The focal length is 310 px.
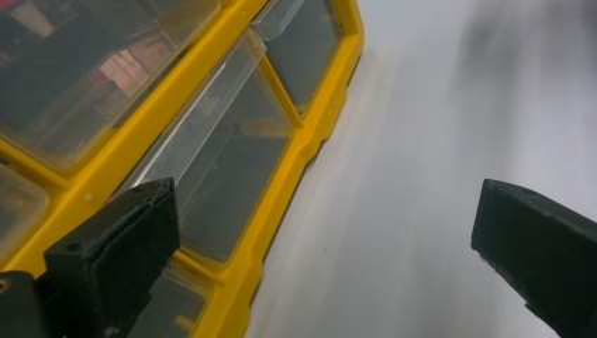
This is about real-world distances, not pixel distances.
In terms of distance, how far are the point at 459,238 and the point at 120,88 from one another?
0.179 m

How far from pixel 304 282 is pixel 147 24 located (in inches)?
6.19

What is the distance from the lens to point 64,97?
0.110m

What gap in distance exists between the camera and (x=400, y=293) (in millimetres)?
158

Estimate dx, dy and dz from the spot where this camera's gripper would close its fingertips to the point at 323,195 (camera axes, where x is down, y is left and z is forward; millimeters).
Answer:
(11, -8, 104)

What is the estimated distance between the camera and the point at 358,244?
0.184 m

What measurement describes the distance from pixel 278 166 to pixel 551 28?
0.228 metres

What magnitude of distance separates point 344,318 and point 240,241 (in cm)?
7.4

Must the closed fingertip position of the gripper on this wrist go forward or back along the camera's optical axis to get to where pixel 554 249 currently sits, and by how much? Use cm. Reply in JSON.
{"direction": "back", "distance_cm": 4.8}

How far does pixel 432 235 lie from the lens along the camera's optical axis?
170 mm

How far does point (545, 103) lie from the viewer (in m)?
0.192

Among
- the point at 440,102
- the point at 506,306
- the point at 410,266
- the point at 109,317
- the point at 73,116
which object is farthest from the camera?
the point at 440,102

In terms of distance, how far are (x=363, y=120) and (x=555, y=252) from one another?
192mm

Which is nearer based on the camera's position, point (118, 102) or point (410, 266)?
point (118, 102)

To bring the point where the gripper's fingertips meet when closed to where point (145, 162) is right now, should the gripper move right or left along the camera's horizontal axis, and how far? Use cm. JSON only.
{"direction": "left", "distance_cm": 7.4}

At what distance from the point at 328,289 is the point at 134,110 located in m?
0.136

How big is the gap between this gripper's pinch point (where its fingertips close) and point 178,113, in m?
0.077

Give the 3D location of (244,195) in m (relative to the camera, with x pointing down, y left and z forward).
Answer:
(0.016, 0.033, 0.189)

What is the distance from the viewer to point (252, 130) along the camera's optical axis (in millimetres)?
192

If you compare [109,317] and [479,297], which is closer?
[109,317]

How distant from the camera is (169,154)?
0.437 ft

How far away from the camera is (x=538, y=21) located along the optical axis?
237 millimetres

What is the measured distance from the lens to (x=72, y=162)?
112mm

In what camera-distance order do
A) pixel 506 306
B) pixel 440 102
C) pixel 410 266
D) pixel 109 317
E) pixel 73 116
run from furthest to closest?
pixel 440 102 > pixel 410 266 > pixel 506 306 > pixel 73 116 > pixel 109 317

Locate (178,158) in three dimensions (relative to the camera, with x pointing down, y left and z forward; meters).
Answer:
(-0.005, 0.053, 0.135)

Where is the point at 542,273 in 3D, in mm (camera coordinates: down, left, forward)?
(23, -55, 68)

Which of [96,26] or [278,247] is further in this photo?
[278,247]
